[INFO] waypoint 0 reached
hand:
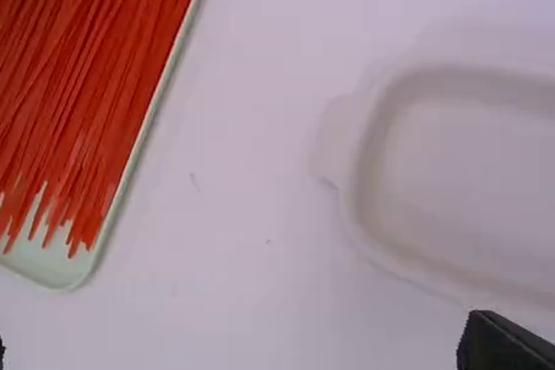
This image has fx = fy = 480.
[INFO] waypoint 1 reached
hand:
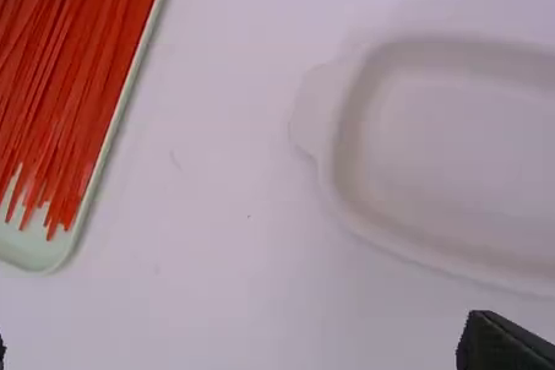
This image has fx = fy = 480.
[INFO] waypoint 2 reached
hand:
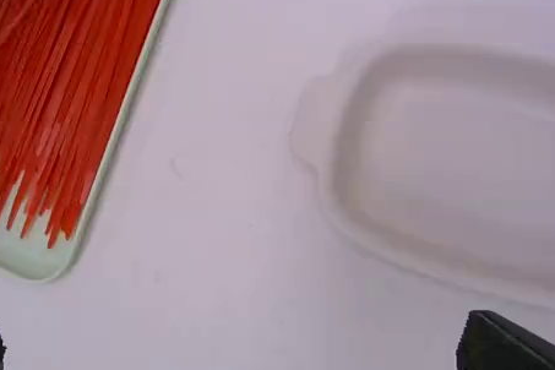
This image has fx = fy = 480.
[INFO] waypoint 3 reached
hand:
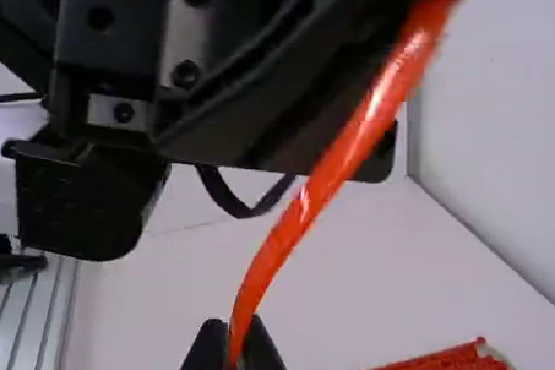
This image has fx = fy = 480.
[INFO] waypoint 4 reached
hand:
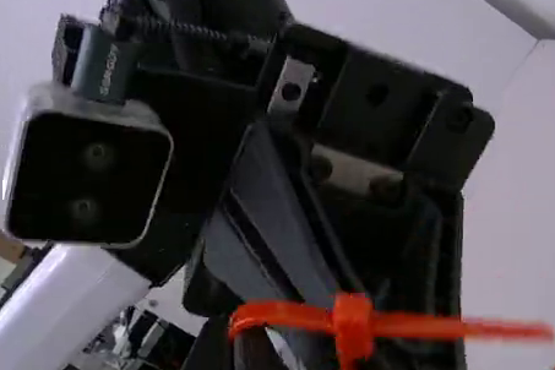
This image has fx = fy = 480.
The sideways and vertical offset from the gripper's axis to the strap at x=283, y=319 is 0.9cm right and 0.8cm up.
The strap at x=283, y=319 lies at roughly 9.0cm from the camera.
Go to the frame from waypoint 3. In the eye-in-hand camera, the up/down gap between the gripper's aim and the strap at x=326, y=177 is 4.2cm up.
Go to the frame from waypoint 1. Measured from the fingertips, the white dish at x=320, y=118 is 22.8cm away.
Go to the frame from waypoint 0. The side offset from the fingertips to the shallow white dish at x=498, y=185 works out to 17.6cm right.
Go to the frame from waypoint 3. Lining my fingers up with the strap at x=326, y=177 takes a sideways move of 1.3cm right.
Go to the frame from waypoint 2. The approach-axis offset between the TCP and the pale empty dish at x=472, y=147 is 22.4cm.
